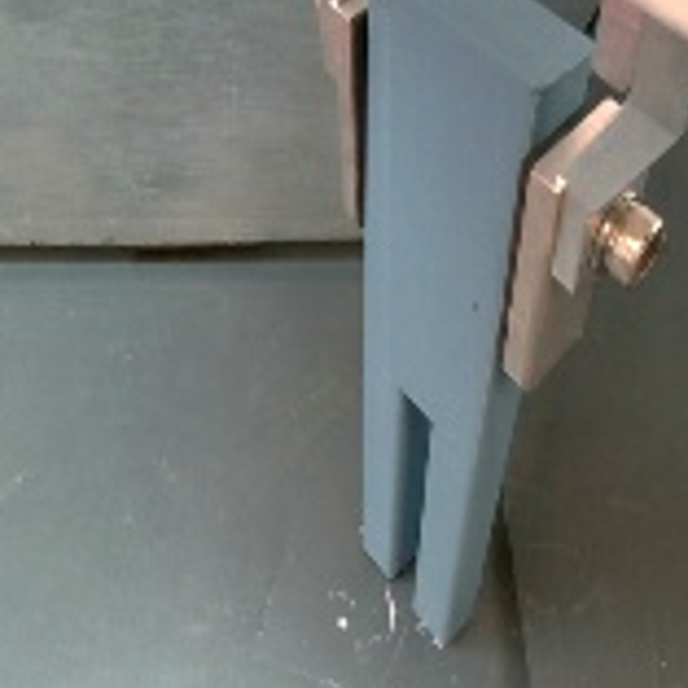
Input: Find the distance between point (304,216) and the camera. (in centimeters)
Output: 30.6 centimeters
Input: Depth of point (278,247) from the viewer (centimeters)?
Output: 31.7 centimeters
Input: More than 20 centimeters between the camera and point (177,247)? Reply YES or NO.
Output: YES
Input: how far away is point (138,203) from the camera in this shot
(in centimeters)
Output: 31.0 centimeters
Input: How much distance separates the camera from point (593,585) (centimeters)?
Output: 18.8 centimeters
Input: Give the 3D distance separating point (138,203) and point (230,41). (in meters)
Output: 0.065 meters
